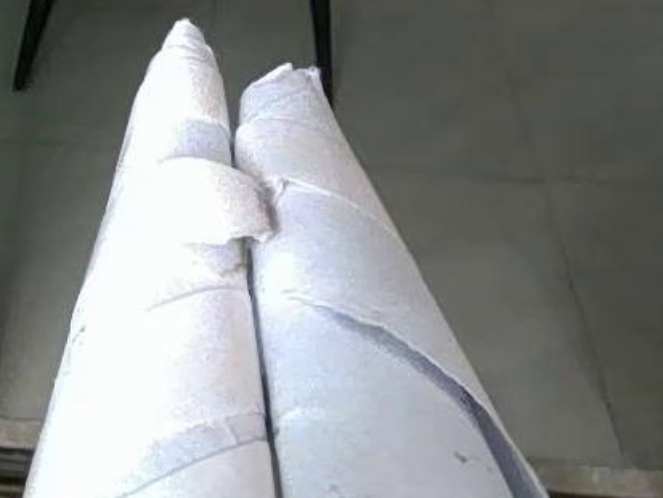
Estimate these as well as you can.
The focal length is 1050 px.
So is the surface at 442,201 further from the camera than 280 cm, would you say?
No

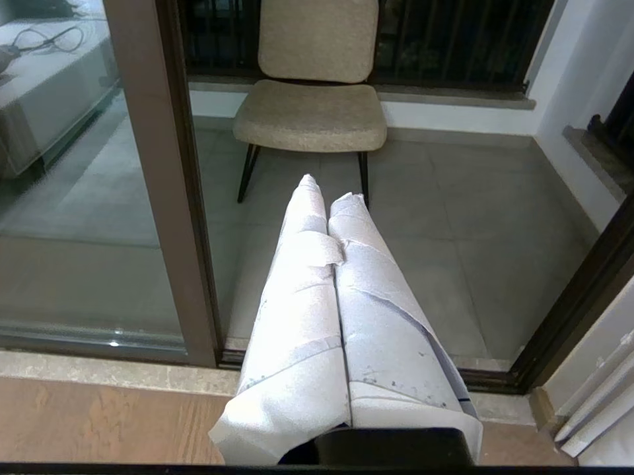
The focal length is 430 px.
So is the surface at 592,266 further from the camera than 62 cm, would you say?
Yes

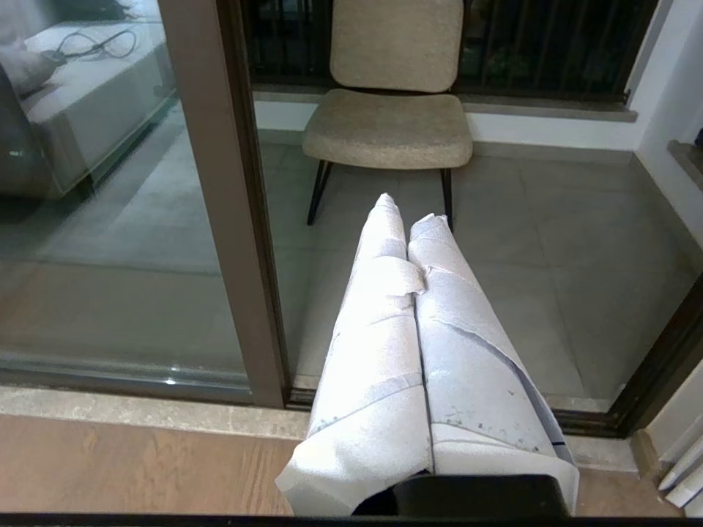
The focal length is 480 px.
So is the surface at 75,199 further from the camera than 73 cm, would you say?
Yes

